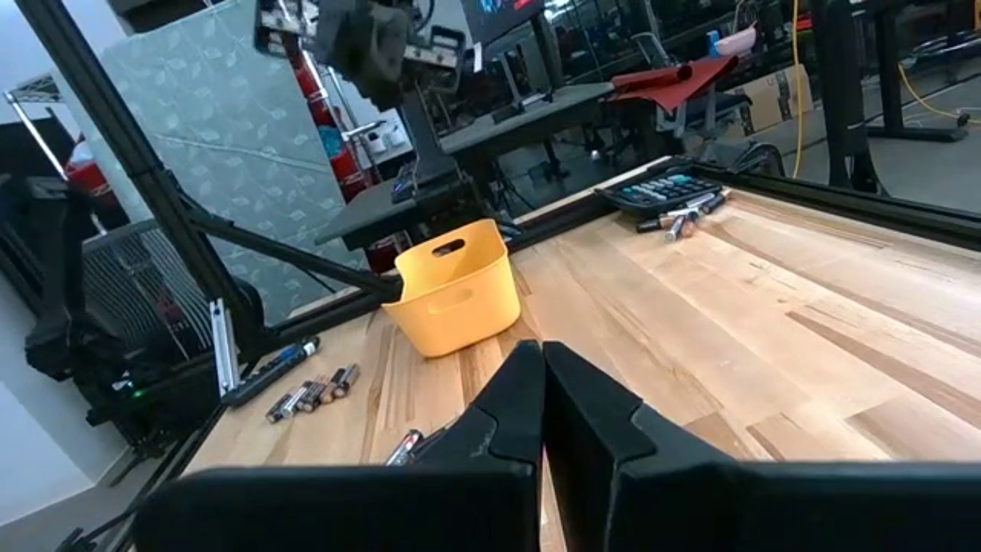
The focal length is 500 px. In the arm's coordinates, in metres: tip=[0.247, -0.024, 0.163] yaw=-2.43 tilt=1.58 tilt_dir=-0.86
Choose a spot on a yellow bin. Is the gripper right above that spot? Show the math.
Yellow bin: pixel (457, 307)
Where the gripper would land: below the image
Error right in the image ≈ -0.104 m
Error up in the image ≈ 0.372 m
Image right, in the arm's axes = (cos(yaw), sin(yaw)) = (cos(-2.43), sin(-2.43)) = (-0.757, -0.653)
Image up, in the arm's axes = (-sin(yaw), cos(yaw)) = (0.653, -0.757)
Move = error right × image right + error up × image up = -0.104 × (-0.757, -0.653) + 0.372 × (0.653, -0.757) = (0.322, -0.214) m
Target = tip + move = (0.247, -0.024) + (0.322, -0.214) = (0.569, -0.238) m
Length of the move = √(0.322² + (-0.214)²) = 0.387 m
Lined up (within 0.02 m)? 0.387 ≥ 0.02, so no
